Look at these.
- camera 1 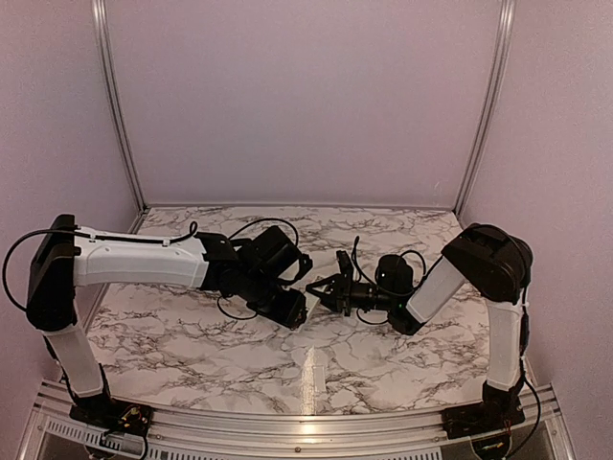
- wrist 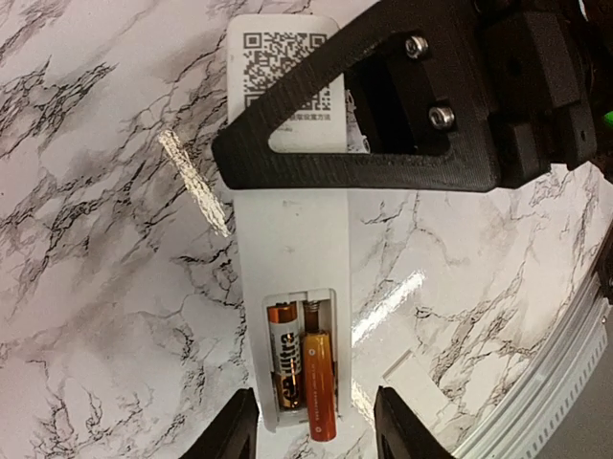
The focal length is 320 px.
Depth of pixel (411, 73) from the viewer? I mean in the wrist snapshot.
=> about 81 mm
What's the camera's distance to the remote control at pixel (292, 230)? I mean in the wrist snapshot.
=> about 96 mm
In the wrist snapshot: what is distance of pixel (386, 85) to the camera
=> about 107 mm
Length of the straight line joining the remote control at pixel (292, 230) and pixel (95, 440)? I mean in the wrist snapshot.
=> about 196 mm
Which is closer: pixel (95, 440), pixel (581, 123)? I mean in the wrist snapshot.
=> pixel (581, 123)
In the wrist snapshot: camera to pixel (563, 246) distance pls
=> about 254 mm
